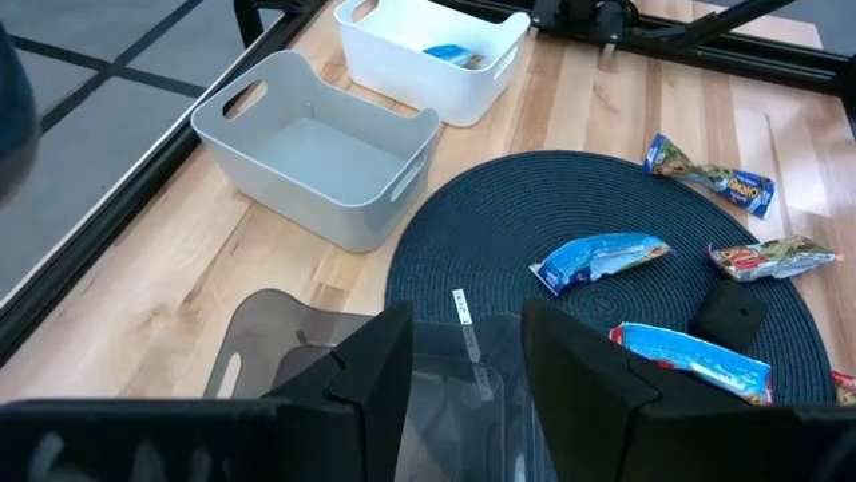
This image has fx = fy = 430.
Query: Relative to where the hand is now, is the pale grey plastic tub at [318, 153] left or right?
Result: left
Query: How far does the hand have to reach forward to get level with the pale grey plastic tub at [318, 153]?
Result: 14.6 inches
